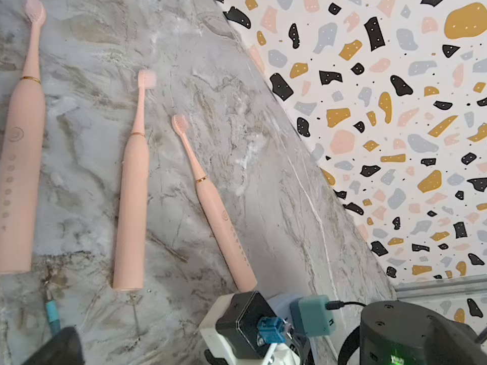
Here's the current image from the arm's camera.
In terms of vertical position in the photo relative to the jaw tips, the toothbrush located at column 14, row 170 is further up.
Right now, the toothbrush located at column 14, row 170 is 215 millimeters from the gripper tips.
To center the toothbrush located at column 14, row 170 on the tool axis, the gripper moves 161 millimeters to the left and 29 millimeters down.
